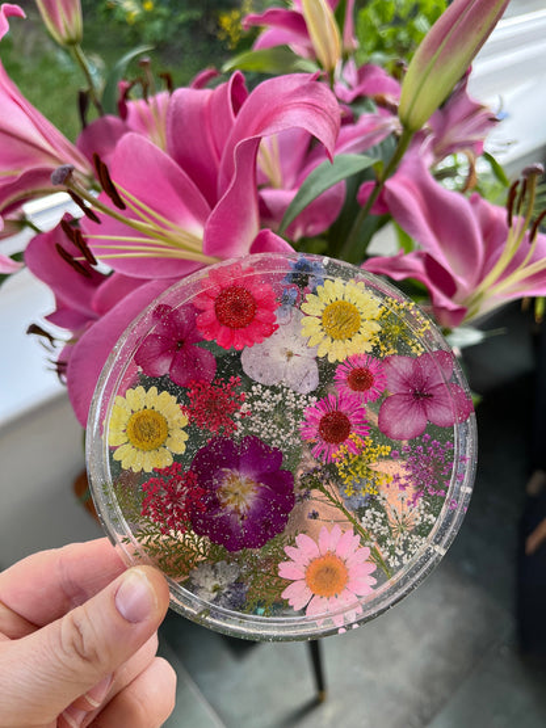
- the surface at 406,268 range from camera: 0.248 m
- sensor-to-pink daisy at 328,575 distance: 0.238 m
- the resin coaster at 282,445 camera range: 0.231 m
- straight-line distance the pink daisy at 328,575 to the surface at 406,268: 0.085 m
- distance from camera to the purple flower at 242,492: 0.232 m
